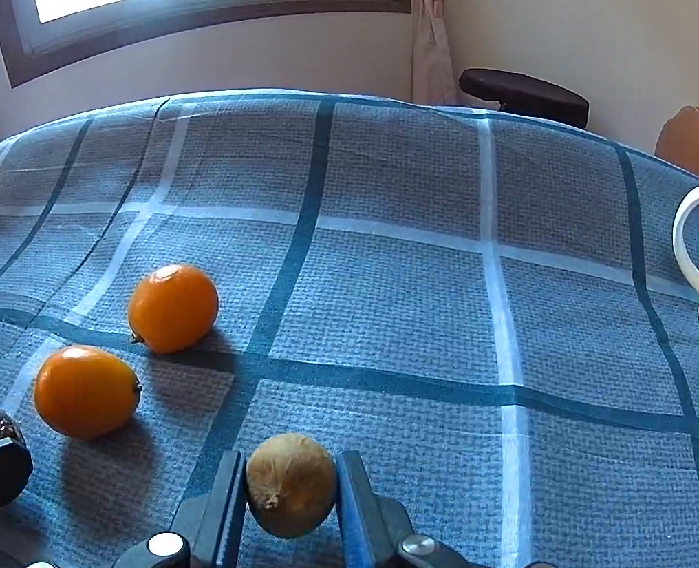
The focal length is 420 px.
> For the log: distance between the table at (x=420, y=224) and the small tan-brown fruit at (x=293, y=483) in cm? Roughly is fine. Leave out the unit.
18
> For the log: distance between the surface at (x=558, y=250) and the surface at (x=161, y=254) in cm? Roughly is fine. Leave out the unit.
23
> For the log: distance between the surface at (x=614, y=344) and the surface at (x=345, y=268) in cm? Roughly is fine. Leave out the unit.
14
> For the log: distance between the surface at (x=539, y=62) and the surface at (x=386, y=63) in cm? Roughly is fine. Leave out the unit.
82
> camera to the table at (x=420, y=224) distance pls
Measure in cm. Roughly is fine. Leave out the unit.
24
> How far from the camera would you say the small tan-brown fruit at (x=293, y=483) is in cm? Roughly is fine. Leave out the unit.
10
> The surface at (x=539, y=62) vs the surface at (x=161, y=254): how much deeper into the scene is the first in cm? Roughly is fine. Leave out the unit.
164
> What distance separates the surface at (x=60, y=272) from the camera in cm? Roughly is fine. Leave out the unit.
22
